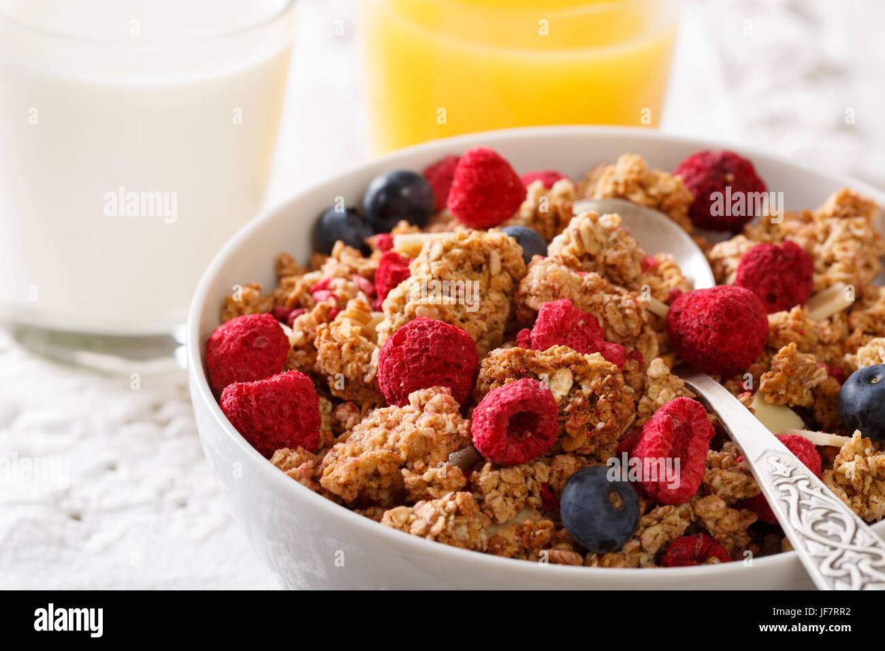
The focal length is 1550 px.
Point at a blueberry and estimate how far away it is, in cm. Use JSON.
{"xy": [599, 509], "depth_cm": 26.6}
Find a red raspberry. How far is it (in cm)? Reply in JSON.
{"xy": [673, 445], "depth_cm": 27.7}
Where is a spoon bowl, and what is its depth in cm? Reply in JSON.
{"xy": [657, 236], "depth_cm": 35.0}
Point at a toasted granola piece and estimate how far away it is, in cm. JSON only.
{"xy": [572, 391], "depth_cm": 28.3}
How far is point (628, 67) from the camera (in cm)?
40.2
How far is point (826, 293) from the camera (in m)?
0.335
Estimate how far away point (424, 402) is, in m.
0.285
